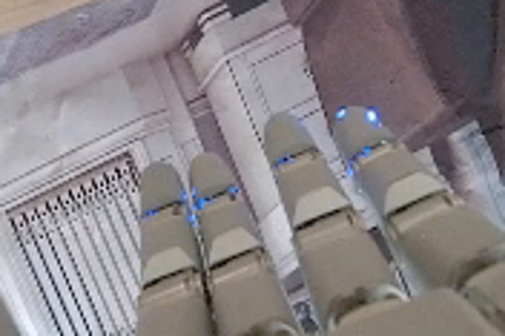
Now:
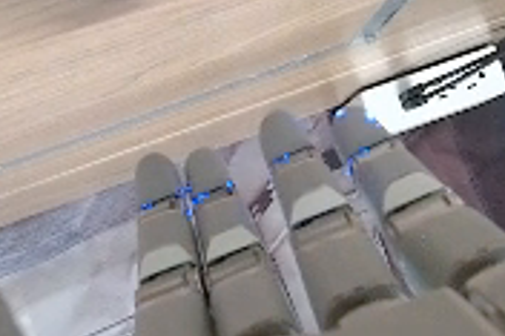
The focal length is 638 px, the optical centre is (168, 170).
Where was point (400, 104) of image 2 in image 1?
out of view
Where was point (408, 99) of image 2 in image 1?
out of view
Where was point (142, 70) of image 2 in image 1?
out of view
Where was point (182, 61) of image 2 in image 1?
out of view
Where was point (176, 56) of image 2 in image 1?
out of view
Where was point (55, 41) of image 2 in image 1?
out of view
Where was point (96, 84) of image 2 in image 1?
out of view
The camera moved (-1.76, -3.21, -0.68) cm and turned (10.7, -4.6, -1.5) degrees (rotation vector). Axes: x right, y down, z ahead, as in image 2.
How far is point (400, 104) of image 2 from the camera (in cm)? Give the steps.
Same point in image 1: out of view, so can't triangulate
Estimated depth ~ 61.2 cm
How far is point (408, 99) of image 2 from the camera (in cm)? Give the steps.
Same point in image 1: out of view, so can't triangulate
Estimated depth ~ 60.0 cm
